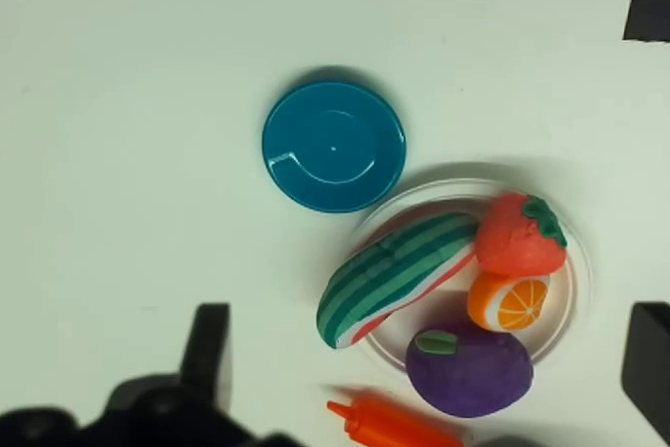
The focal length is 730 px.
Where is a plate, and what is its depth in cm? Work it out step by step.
Position in the image: (331, 131)
Edge pixels: (262, 147), (405, 147)
Size in pixels = 405 - 262 = 143 px
Real size ≈ 10.0 cm
Depth = focal length · real size / size in pixels = 730 · 10.0 / 143 = 51.0 cm
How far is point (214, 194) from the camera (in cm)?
54.7
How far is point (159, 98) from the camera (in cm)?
52.0
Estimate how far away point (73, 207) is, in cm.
57.0
